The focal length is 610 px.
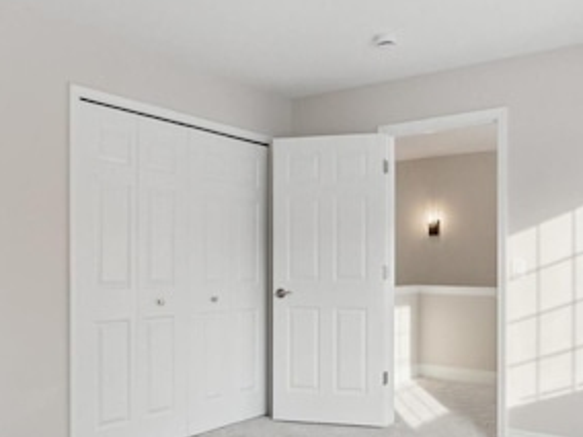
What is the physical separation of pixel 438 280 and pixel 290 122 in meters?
3.13

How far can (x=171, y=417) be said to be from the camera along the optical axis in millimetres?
3893

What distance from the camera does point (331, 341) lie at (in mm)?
4257

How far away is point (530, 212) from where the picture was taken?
3.52 m

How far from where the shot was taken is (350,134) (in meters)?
4.48

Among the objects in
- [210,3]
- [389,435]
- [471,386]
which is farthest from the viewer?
[471,386]

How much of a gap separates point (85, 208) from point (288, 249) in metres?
1.49

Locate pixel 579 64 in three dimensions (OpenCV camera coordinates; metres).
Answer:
(1.67, -0.89, 3.40)

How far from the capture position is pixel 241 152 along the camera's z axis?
4.54 m

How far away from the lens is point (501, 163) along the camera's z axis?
12.0ft

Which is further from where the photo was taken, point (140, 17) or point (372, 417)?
point (372, 417)

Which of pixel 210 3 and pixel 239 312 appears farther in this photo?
pixel 239 312

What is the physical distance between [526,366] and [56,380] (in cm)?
265

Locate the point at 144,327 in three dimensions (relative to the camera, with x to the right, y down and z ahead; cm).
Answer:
(-87, 67, 379)

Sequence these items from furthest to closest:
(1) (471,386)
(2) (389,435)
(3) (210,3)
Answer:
(1) (471,386)
(2) (389,435)
(3) (210,3)

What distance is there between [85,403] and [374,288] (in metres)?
1.91

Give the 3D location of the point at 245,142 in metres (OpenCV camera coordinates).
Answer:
(-0.31, -0.54, 4.58)

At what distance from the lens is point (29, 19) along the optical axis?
3358 mm

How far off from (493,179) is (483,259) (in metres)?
0.91

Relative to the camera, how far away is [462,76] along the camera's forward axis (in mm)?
3920

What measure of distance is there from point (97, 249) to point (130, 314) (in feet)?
1.44

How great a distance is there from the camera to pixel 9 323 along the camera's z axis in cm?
316

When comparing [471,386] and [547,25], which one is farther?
[471,386]
